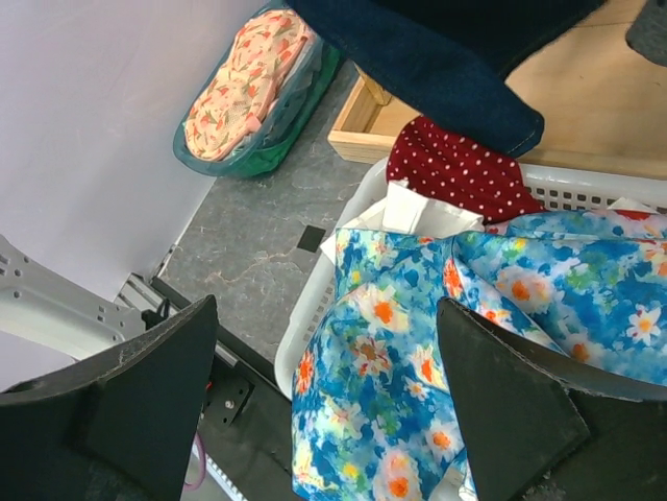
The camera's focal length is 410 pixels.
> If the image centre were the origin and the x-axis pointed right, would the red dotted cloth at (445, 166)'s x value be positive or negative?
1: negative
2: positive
2
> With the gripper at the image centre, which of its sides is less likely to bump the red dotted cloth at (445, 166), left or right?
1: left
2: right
1
